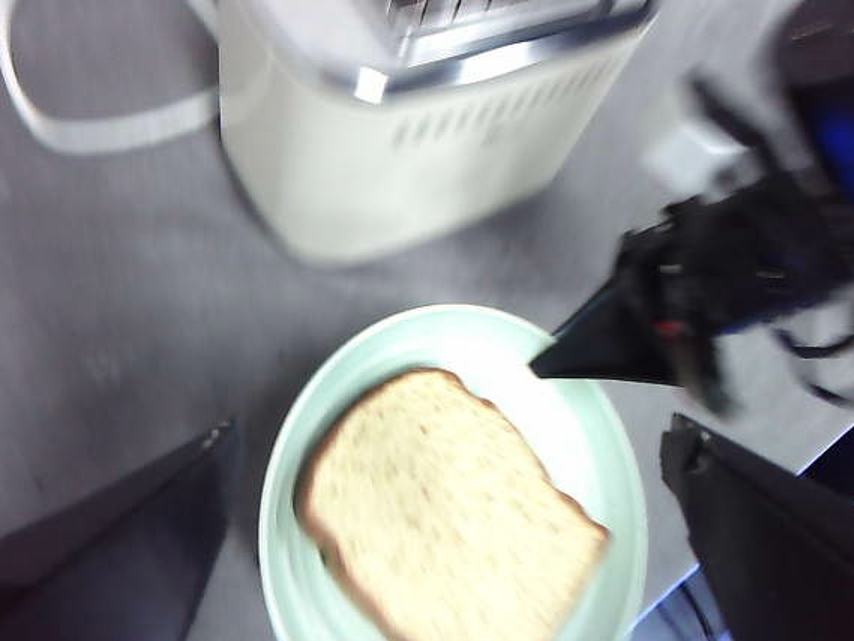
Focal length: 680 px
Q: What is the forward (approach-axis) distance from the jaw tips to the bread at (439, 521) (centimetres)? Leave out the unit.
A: 13.0
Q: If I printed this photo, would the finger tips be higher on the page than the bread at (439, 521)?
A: yes
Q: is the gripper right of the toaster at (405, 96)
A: yes
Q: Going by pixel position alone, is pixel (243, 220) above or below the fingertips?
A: above
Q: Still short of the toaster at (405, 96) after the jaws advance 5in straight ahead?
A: yes
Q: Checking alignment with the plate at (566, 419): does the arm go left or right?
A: right
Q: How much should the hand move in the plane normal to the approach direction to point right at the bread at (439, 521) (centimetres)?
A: left: 0.7, down: 12.3
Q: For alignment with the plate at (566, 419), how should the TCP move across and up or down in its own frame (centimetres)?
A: right: 6.4, down: 12.8
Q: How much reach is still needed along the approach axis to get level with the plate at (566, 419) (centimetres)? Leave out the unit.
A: 22.6
